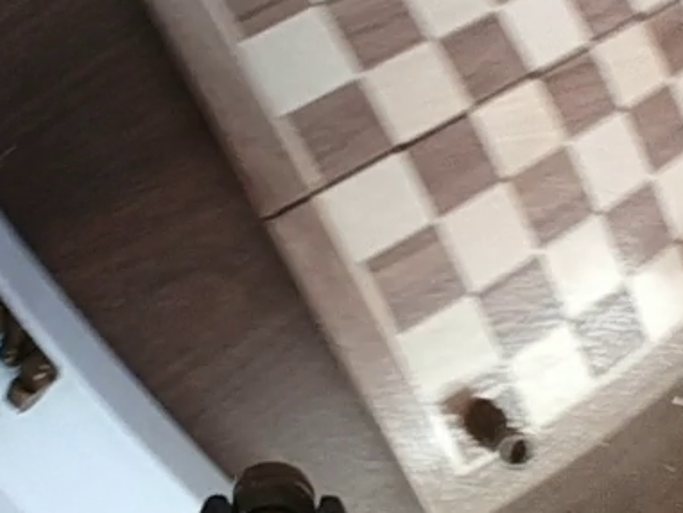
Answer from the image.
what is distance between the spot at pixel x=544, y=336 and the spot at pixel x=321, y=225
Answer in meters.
0.095

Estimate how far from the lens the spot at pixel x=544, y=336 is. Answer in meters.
0.221

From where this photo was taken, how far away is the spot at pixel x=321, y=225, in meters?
0.205

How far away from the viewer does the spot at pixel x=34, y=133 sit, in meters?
0.213

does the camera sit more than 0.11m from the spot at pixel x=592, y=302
yes

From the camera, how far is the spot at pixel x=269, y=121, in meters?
0.201

